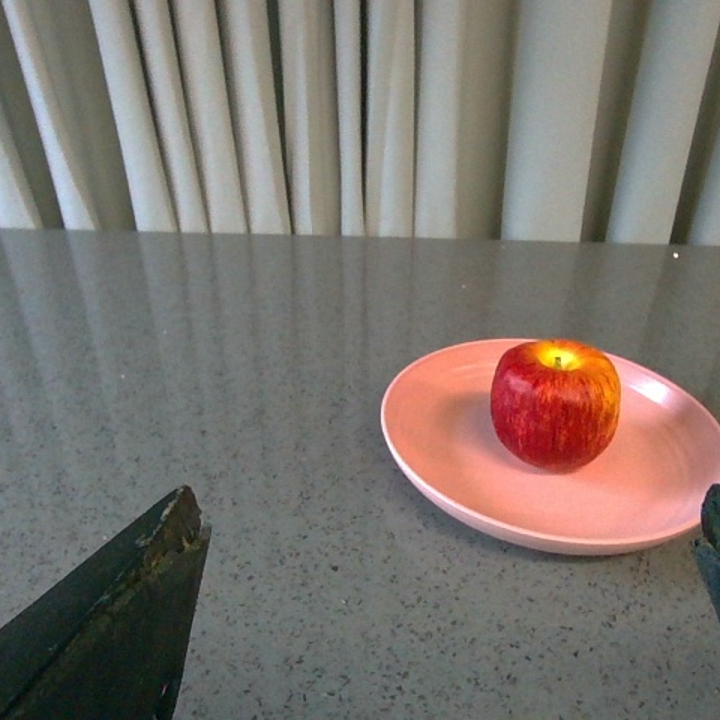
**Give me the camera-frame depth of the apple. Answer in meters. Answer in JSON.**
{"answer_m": 0.303}

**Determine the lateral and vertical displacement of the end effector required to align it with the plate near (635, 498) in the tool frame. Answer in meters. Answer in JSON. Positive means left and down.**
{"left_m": -0.124, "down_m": 0.150}

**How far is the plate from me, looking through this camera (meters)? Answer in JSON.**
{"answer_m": 0.318}

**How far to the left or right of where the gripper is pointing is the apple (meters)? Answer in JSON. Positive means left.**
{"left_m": -0.077}

